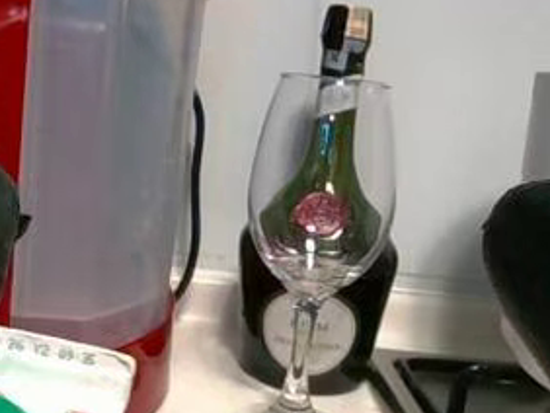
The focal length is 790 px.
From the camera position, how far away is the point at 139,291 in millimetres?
402

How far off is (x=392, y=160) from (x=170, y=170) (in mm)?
125

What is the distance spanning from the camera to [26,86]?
34.7cm

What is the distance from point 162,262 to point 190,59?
0.362 feet

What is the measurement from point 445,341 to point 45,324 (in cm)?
31.8

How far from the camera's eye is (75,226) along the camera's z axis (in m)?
0.368

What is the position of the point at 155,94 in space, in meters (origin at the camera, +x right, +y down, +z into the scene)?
(-0.061, -0.056, 0.388)

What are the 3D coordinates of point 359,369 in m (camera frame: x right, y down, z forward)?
(0.051, 0.102, 0.510)

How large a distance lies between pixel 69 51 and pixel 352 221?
0.561 ft

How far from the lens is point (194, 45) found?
16.50 inches

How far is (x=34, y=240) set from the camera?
361 millimetres

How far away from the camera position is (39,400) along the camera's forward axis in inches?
8.59

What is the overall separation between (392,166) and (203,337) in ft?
0.645

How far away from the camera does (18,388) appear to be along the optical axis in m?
0.218

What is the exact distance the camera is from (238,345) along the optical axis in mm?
546

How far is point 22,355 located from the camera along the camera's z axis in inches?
8.81

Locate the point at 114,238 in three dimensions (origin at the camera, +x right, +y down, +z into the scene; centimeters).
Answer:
(-8.0, 1.6, 38.3)
